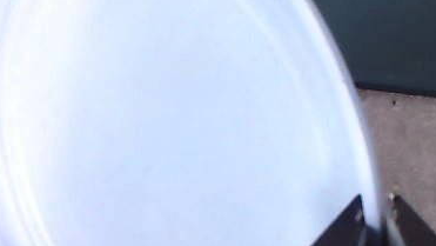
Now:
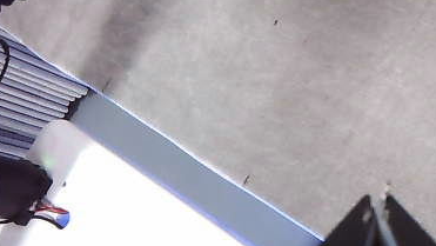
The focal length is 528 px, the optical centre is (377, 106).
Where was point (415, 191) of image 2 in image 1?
out of view
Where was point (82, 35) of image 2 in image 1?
out of view
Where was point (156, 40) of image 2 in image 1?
out of view
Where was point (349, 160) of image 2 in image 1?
out of view
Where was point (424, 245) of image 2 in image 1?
on the gripper
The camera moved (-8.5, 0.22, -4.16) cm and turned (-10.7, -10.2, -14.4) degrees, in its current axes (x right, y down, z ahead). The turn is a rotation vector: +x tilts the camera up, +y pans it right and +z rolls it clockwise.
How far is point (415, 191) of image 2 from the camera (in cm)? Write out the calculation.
In image 1: out of view, so can't triangulate
Depth: about 42.3 cm
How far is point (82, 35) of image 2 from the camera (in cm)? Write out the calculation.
In image 1: out of view, so can't triangulate
Depth: about 62.0 cm
